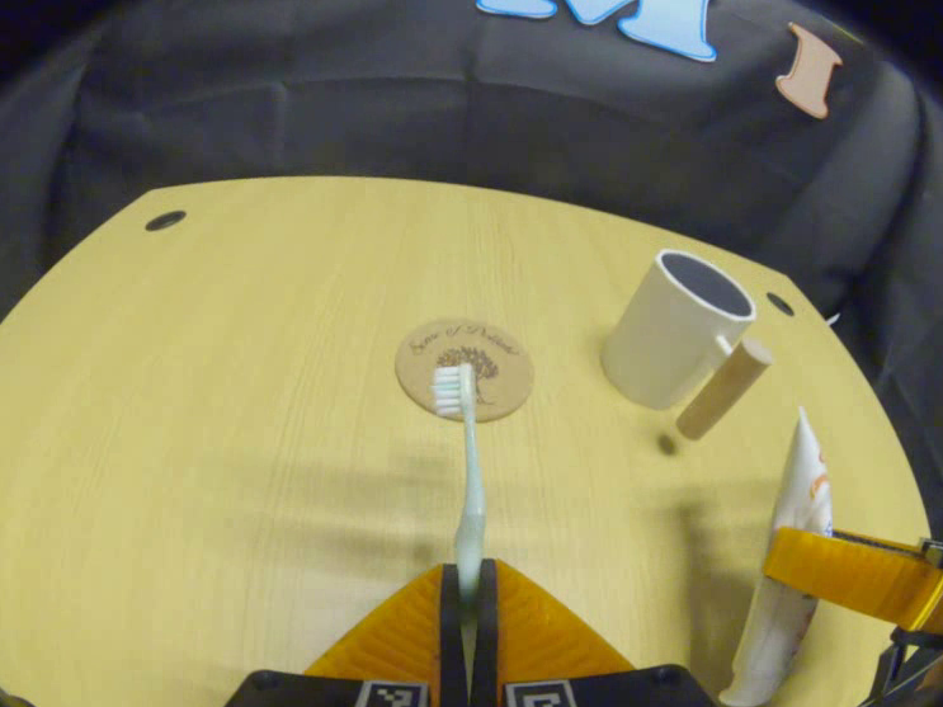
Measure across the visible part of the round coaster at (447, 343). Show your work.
Real size ≈ 9.6 cm
Edge pixels: (396, 357), (532, 379)
Size in the image = sqrt((532 - 396)^2 + (379 - 357)^2) = 138 px
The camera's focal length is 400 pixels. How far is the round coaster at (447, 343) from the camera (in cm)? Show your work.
Distance from the camera = focal length * real size / size in the image = 400 * 9.6 / 138 = 27.8 cm
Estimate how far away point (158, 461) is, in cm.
19.4
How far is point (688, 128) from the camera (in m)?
0.407
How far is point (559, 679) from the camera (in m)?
0.069
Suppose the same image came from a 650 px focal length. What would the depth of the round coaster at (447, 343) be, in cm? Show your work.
Distance from the camera = focal length * real size / size in the image = 650 * 9.6 / 138 = 45.2 cm
